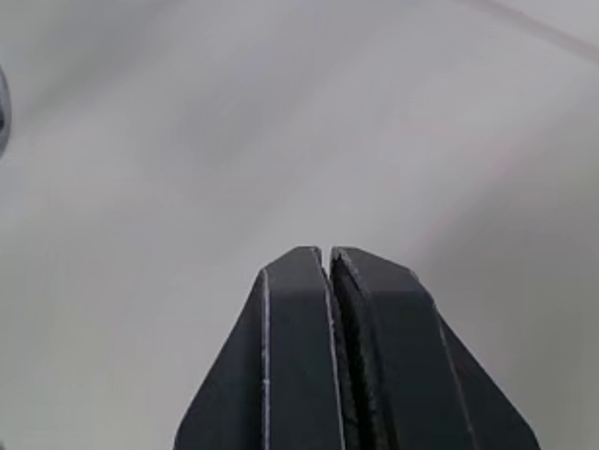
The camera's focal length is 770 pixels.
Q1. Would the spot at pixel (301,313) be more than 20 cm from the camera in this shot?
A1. no

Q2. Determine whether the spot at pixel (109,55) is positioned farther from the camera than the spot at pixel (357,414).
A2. yes

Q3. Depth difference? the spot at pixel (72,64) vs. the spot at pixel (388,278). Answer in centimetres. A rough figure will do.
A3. 25 cm

